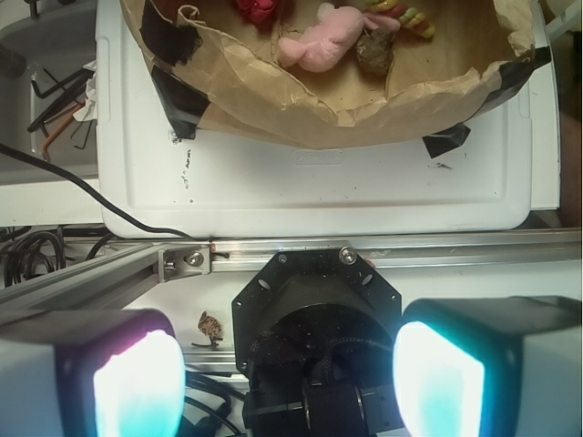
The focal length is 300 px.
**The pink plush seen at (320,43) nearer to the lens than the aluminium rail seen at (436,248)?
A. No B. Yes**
B. Yes

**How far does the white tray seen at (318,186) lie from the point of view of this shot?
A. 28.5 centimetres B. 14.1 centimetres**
A. 28.5 centimetres

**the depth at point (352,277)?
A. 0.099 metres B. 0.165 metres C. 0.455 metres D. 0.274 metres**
D. 0.274 metres

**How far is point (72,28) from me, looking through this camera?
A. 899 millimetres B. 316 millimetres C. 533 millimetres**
B. 316 millimetres

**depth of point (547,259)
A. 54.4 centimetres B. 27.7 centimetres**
B. 27.7 centimetres

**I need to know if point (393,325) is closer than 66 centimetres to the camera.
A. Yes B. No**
A. Yes

